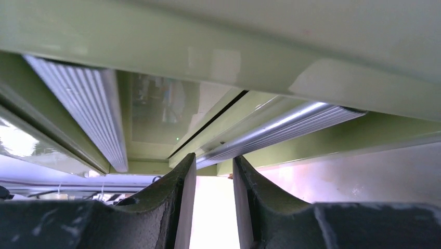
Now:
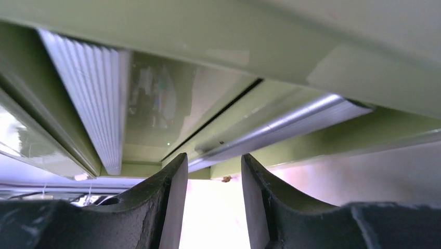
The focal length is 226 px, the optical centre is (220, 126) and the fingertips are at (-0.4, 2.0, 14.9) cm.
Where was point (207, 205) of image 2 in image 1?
[214, 202]
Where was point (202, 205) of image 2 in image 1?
[209, 203]
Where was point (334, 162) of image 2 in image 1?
[338, 160]
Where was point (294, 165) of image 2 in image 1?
[298, 163]
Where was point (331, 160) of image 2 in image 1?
[335, 158]
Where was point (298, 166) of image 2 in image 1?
[302, 164]
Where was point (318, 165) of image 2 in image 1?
[322, 163]
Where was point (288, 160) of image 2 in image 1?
[292, 158]
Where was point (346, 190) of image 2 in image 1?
[349, 186]
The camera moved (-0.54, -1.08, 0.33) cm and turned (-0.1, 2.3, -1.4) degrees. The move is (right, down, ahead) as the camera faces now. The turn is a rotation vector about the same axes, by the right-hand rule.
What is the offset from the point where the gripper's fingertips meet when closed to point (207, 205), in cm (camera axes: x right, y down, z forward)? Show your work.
Match in image 1: (214, 202)
Lens distortion: small
Corrected for the turn = (214, 202) rotated by (0.1, -2.3, 1.4) degrees = (203, 201)
Disparity in x = 203 - 207 = -4 px, too small to triangulate
Depth: about 33.3 cm
Right of the camera: about -2.0 cm
Down from the camera: about 11.8 cm
From the fingertips = (right, down, depth) - fingertips = (-2.0, 11.8, 33.3) - (-0.4, 2.0, 14.9) = (-1.6, 9.8, 18.4) cm
If I closed now, would that point be between the fingertips? no
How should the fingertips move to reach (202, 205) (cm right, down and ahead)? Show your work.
Match in image 1: (209, 203)
Lens distortion: small
Corrected for the turn = (209, 203) rotated by (0.1, -2.3, 1.4) degrees = (198, 202)
Disparity in x = 198 - 202 = -4 px, too small to triangulate
Depth: about 35.6 cm
Right of the camera: about -3.0 cm
Down from the camera: about 12.6 cm
From the fingertips = (right, down, depth) - fingertips = (-3.0, 12.6, 35.6) - (-0.4, 2.0, 14.9) = (-2.6, 10.6, 20.7) cm
If I closed now, would that point be between the fingertips? no
